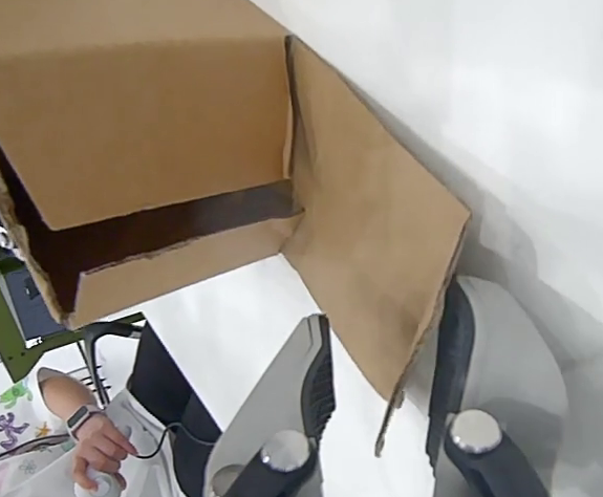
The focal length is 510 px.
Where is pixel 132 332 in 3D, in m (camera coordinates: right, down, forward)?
(-0.318, 0.159, 0.997)

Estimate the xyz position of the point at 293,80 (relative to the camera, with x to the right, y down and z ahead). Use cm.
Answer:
(-0.2, -4.6, 14.6)

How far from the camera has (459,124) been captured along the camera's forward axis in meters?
0.096

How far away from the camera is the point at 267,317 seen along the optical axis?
0.777ft

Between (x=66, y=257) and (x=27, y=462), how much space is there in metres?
0.889

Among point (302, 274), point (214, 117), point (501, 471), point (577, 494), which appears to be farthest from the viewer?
point (302, 274)

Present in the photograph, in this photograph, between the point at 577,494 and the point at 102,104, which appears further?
the point at 102,104

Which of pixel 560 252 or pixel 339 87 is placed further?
pixel 339 87

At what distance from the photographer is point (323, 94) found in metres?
0.133

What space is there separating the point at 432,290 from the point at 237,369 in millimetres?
238

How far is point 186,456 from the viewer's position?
819mm

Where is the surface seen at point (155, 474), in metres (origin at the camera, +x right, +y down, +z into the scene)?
(-0.255, 0.385, 0.868)

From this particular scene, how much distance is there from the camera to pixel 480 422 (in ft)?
0.254

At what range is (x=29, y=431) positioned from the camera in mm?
913

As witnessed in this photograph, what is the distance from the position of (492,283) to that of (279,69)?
85 mm

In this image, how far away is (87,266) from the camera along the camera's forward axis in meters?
0.151

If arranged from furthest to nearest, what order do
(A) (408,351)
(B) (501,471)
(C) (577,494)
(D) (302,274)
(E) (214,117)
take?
(D) (302,274), (E) (214,117), (A) (408,351), (C) (577,494), (B) (501,471)

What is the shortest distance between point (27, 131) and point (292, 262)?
0.284 ft

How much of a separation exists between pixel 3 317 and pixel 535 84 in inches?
44.58

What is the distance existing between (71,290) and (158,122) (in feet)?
0.177

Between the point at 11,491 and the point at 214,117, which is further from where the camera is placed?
the point at 11,491

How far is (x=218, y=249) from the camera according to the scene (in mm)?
165

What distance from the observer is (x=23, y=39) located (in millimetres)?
122
